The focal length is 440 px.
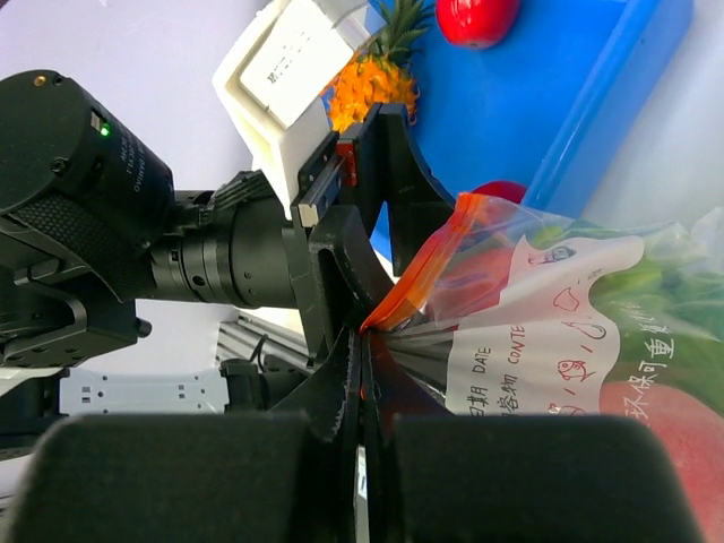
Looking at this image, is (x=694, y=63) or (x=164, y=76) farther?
(x=164, y=76)

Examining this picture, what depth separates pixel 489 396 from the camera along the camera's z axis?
149 millimetres

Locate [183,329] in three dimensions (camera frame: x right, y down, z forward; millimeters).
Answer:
(-364, 106, 880)

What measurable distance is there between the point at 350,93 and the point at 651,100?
28.5 centimetres

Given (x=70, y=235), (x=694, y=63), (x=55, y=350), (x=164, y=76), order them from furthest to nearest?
(x=164, y=76) → (x=694, y=63) → (x=55, y=350) → (x=70, y=235)

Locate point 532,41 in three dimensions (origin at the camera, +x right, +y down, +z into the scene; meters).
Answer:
(0.163, -0.231, 0.430)

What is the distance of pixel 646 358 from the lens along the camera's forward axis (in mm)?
162

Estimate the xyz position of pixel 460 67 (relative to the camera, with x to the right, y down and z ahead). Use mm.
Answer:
(106, -234, 493)

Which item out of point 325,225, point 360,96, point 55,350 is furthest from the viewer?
point 360,96

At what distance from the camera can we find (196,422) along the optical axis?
1.34 inches

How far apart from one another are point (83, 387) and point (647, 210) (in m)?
0.543

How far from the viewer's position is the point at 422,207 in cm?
23.6

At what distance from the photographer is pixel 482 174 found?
0.464 m

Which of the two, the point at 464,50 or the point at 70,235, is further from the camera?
the point at 464,50

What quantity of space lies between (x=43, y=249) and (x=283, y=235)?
8.7 centimetres

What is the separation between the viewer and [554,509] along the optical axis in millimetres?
30

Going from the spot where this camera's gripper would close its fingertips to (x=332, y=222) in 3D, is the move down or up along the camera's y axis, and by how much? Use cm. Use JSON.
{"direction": "up", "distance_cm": 3.6}

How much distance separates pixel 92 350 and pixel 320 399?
0.188 meters

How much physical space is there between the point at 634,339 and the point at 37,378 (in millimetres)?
474

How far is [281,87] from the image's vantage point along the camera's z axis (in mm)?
141

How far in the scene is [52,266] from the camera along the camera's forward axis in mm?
178

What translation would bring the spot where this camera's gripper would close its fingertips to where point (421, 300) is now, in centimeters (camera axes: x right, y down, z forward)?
(2.1, -1.1, 0.4)

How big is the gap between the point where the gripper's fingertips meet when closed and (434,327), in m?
0.025

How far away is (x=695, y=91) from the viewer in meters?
0.330

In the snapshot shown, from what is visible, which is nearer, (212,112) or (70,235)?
(70,235)

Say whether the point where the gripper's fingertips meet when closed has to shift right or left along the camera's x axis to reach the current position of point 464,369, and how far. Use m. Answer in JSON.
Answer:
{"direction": "right", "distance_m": 0.035}

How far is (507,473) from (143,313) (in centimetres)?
90.5
